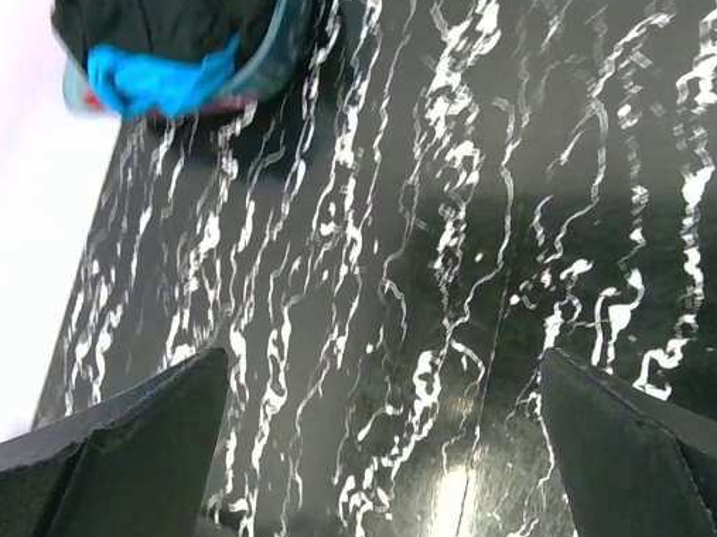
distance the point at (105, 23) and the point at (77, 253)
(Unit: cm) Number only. 31.0
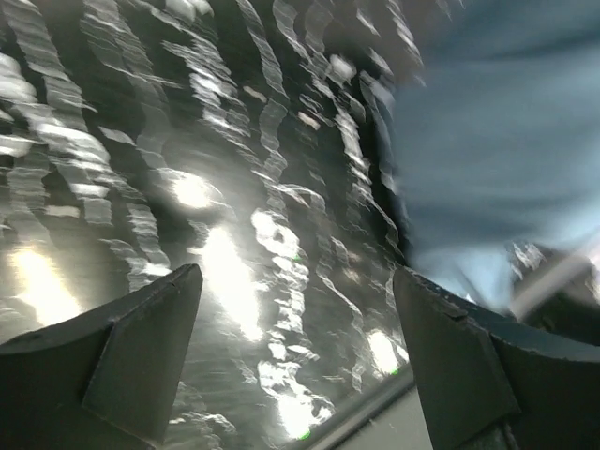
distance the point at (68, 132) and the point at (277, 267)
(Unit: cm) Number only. 17.2
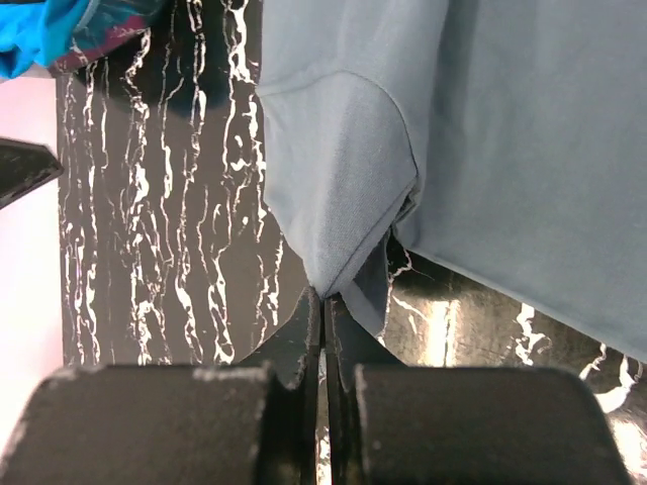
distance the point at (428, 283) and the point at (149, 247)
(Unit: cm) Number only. 32.1
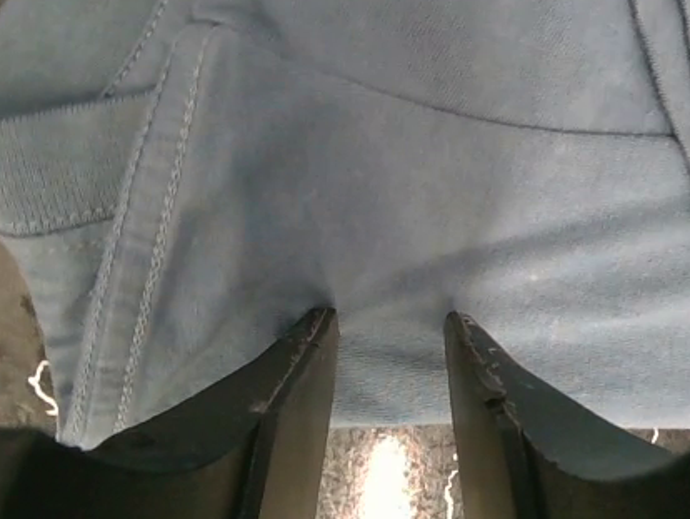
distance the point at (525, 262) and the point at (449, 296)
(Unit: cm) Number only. 1.9
